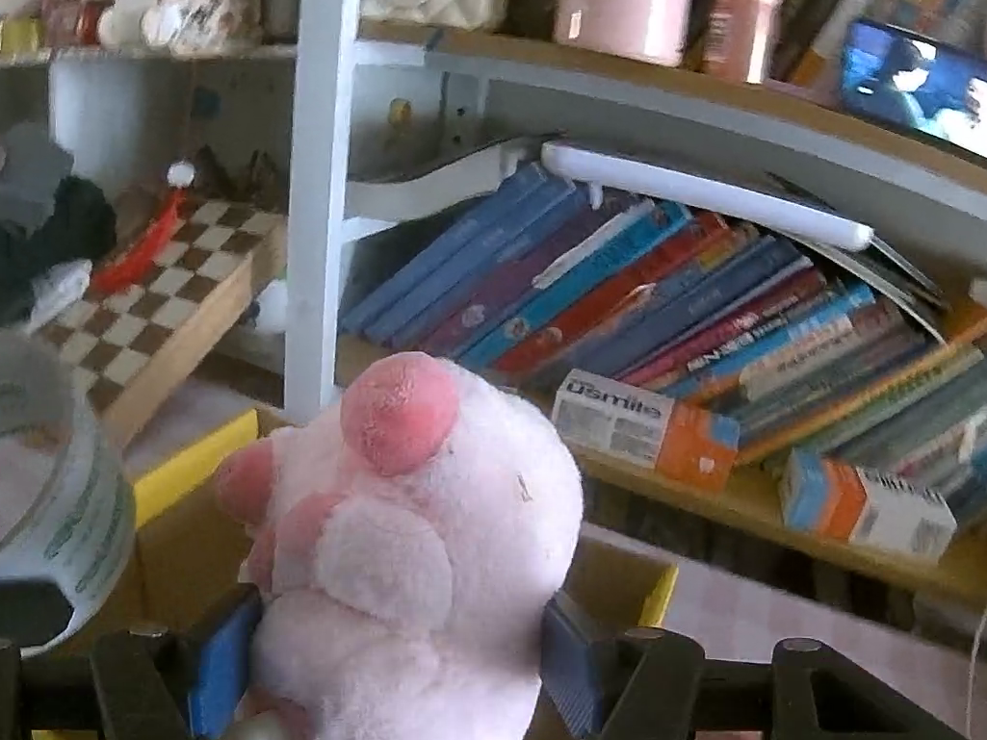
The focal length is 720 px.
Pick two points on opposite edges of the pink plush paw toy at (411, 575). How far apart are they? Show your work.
Physical span: about 5.8 cm
Edges: (250, 581), (566, 571)
Span in the image = sqrt((566 - 250)^2 + (581 - 571)^2) = 316 px
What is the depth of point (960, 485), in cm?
44.6
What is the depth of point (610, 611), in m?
0.32
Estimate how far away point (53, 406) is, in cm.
19.1
